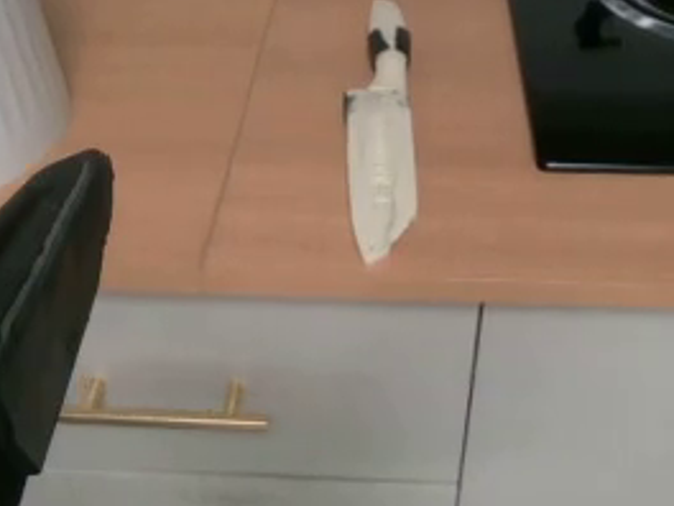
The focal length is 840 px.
[request] Work out how far the knife at column 384, row 162 is from the camera's viewpoint. Give it in cm. Number only.
[reply] 51.4
[request] Depth to the surface at column 442, row 34, please. Give it in cm. Number only.
[reply] 63.9
[request] How far away does the surface at column 179, row 233 sit from the point where this was shot (cm)? Number only.
[reply] 48.9
[request] Is the surface at column 486, row 348 less than 100 cm away from where the picture was taken?
[reply] yes
[request] Depth to the surface at column 195, row 448, please. Give it in cm. Number only.
[reply] 64.1
[request] Camera distance of the surface at column 593, row 136 (cm)? Number only.
[reply] 54.5
[request] For this image, determine the depth of the surface at column 126, row 422. Give it in cm. Number only.
[reply] 56.6
[request] what depth is the surface at column 340, row 60 at
Give it in cm. Number only.
[reply] 61.5
